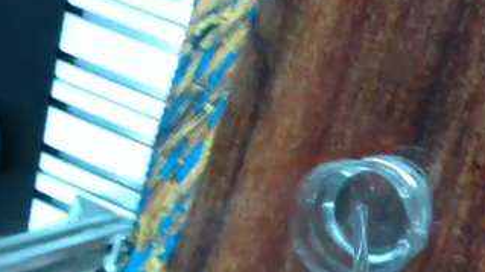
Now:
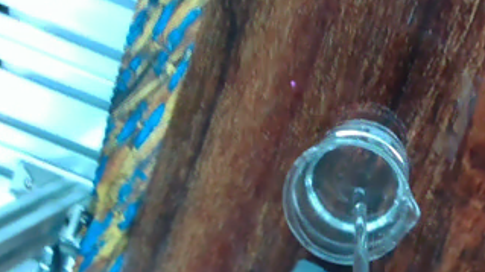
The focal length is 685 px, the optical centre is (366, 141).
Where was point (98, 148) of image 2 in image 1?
[141, 181]
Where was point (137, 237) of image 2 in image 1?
[176, 270]
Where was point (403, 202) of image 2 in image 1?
[410, 227]
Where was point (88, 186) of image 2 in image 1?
[132, 217]
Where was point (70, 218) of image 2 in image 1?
[112, 246]
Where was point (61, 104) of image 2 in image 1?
[114, 143]
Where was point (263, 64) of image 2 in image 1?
[292, 101]
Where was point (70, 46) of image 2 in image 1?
[124, 90]
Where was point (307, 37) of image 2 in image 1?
[333, 74]
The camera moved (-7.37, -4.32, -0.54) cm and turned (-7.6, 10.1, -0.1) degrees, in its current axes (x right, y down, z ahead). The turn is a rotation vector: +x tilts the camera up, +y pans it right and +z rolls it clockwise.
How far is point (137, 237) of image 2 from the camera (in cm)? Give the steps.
Same point in image 1: (176, 270)
Lens distortion: small
Without the rotation = (176, 270) rotated by (7.6, -10.1, 0.1) degrees = (42, 183)
Shift in x = 42 - 137 = -95 px
Pixels from centre = 42 - 366 = -324 px
Depth = (focal length × move right - pixels from centre × move ahead) / shift = (685 × (-7.37) - (-324) × (-0.54)) / (-95) = (-5048.45 - 174.96) / (-95) = -5223.41 / (-95) = 55.0 cm
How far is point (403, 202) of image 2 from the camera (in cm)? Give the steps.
Same point in image 1: (410, 227)
Lens distortion: small
Without the rotation = (410, 227) rotated by (7.6, -10.1, 0.1) degrees = (289, 136)
Shift in x = 289 - 403 = -114 px
Pixels from centre = 289 - 366 = -77 px
Depth = (focal length × move right - pixels from centre × move ahead) / shift = (685 × (-7.37) - (-77) × (-0.54)) / (-114) = (-5048.45 - 41.58) / (-114) = -5090.03 / (-114) = 44.6 cm
